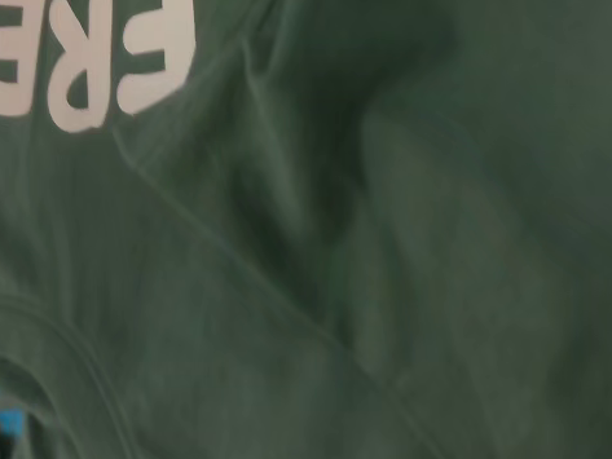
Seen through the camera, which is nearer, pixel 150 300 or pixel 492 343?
pixel 492 343

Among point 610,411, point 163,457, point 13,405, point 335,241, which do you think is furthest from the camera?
point 13,405

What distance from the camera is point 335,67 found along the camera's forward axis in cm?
20.9

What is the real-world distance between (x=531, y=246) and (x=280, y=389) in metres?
0.086

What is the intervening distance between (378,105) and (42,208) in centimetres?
14.7

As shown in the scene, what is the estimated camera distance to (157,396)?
0.259 metres

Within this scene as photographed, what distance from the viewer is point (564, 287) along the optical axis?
190mm

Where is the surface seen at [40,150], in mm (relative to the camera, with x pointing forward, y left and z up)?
(299, 100, 30)

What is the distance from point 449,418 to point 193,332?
90 millimetres

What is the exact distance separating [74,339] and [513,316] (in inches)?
6.32

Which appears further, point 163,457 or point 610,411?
point 163,457

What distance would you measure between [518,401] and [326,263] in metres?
0.066

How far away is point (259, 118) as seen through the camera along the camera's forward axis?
220 millimetres

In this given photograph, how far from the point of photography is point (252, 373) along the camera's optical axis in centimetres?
23.9

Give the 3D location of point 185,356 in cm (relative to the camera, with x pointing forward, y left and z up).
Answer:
(25.4, 3.9, -4.1)

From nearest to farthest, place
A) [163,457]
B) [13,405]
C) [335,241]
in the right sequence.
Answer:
[335,241], [163,457], [13,405]

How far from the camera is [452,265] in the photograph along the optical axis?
206 millimetres

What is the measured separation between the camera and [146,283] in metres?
0.266

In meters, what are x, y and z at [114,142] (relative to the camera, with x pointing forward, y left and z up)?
(0.278, 0.067, 0.030)

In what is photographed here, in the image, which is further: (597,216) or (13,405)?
(13,405)

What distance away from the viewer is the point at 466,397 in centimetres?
20.2

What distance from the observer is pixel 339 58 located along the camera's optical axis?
20.9 cm

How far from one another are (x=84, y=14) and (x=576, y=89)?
0.181 m
